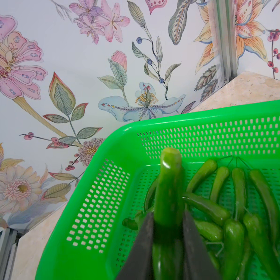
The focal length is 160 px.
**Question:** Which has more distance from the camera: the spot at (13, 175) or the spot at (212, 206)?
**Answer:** The spot at (13, 175) sits farther back.

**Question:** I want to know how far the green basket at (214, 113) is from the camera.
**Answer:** The green basket at (214, 113) sits about 22.7 cm away.

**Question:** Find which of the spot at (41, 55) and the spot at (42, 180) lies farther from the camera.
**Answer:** The spot at (42, 180) is the more distant one.

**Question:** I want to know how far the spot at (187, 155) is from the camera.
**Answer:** Looks like 28.9 cm.

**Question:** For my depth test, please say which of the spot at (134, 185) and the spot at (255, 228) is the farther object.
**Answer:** The spot at (134, 185) is more distant.

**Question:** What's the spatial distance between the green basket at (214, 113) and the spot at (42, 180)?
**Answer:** roughly 42.5 cm

